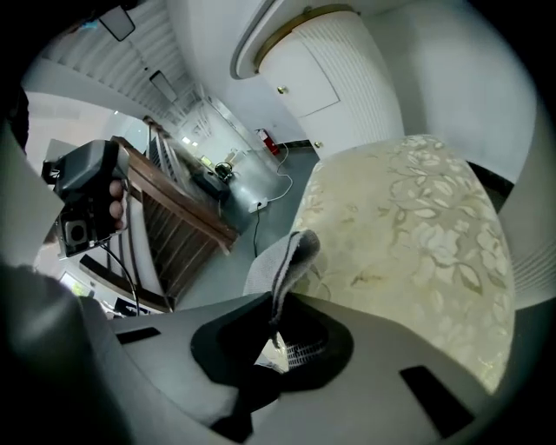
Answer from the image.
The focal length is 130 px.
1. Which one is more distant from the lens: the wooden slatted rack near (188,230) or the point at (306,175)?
wooden slatted rack near (188,230)
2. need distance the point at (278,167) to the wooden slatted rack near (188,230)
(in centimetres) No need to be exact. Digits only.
132
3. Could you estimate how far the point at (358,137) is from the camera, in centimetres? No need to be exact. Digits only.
32
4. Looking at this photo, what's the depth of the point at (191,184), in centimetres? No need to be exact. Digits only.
153
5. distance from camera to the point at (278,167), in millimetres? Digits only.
1581
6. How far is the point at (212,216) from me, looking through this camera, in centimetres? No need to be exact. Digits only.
96
